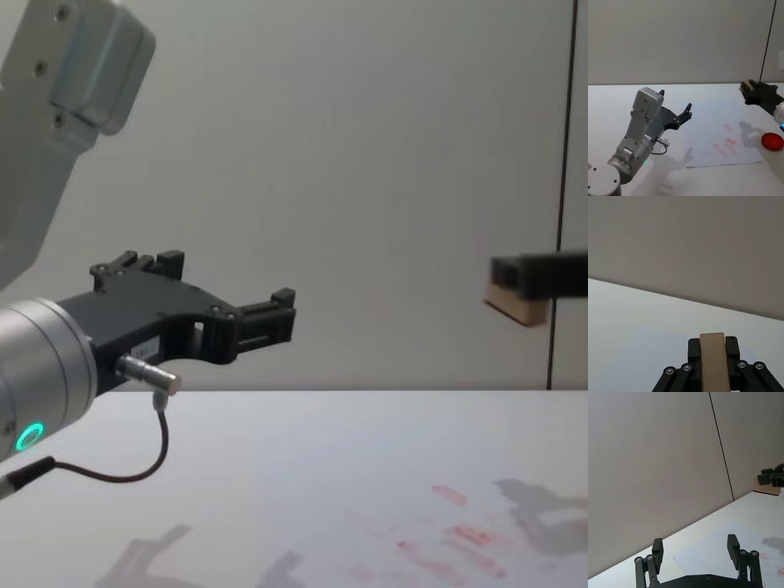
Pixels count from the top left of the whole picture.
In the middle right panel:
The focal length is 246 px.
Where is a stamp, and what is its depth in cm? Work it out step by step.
Position in the image: (713, 361)
Endpoints: (701, 365), (727, 363)
Apparent size = √((727 − 701)² + (365 − 363)²) = 26 px
Real size ≈ 1.6 cm
Depth = focal length × real size ÷ apparent size = 246 × 1.6 ÷ 26 = 15.1 cm
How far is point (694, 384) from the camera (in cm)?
14.4
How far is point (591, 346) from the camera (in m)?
0.400
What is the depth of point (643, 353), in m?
0.389
